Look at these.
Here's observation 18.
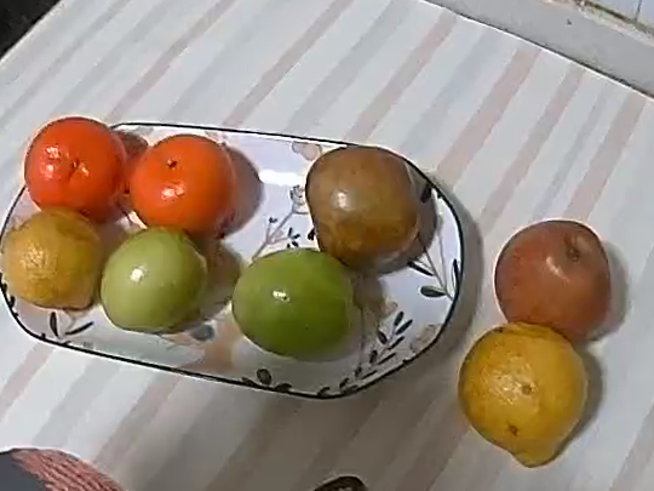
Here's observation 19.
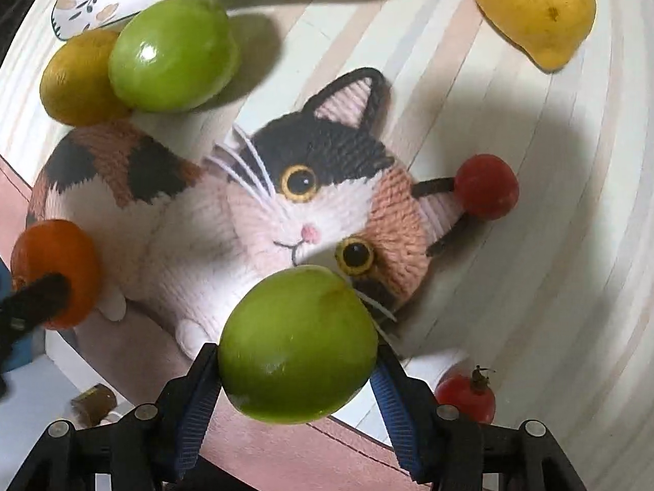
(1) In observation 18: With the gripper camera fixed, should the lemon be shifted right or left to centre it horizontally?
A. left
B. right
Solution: A.
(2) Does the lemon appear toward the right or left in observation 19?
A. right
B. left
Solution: B.
